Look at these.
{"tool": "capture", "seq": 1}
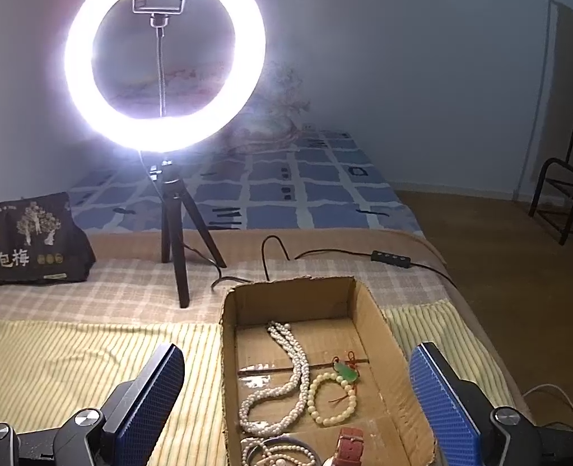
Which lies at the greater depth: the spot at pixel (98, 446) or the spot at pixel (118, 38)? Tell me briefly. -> The farther one is the spot at pixel (118, 38).
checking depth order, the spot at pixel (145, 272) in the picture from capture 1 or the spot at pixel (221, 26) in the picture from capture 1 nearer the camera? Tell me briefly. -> The spot at pixel (221, 26) in the picture from capture 1.
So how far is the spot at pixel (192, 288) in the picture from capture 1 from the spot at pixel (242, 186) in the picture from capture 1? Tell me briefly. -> 47.2 centimeters
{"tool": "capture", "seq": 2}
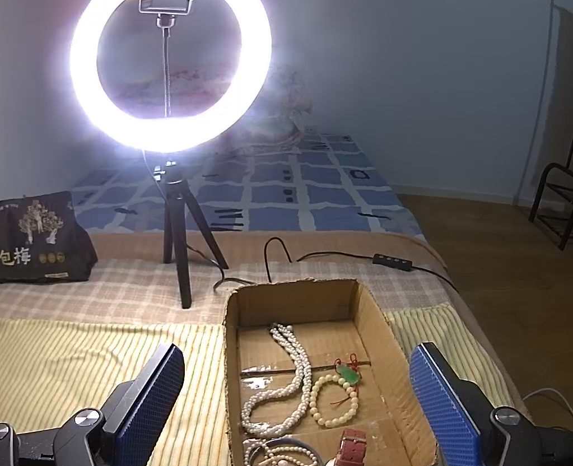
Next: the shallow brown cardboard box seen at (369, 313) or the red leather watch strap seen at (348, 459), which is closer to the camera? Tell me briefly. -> I'd say the red leather watch strap.
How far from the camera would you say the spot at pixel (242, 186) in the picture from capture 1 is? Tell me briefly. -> Its depth is about 93.3 centimeters.
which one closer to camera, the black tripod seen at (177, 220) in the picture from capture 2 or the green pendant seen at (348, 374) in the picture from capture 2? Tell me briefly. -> It's the green pendant.
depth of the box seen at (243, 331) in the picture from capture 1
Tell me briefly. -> The box seen at (243, 331) in the picture from capture 1 sits about 42.0 centimeters away.
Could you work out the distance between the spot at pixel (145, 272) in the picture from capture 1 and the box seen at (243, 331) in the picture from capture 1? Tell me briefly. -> It comes to 22.9 centimeters.
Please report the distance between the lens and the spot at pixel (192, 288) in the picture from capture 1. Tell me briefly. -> Roughly 51.2 centimeters.
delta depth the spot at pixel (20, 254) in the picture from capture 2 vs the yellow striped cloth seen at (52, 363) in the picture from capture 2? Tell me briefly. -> Just about 12.4 centimeters.
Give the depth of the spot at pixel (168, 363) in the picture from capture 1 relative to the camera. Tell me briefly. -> The camera is 10.3 centimeters from the spot at pixel (168, 363) in the picture from capture 1.
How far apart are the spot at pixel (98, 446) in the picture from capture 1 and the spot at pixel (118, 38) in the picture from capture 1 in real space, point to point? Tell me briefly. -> It's about 45.2 centimeters.
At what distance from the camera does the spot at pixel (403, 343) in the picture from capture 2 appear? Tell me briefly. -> Depth: 40.6 centimeters.
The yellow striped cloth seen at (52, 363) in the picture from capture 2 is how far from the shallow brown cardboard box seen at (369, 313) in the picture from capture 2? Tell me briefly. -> Straight line: 41.4 centimeters.
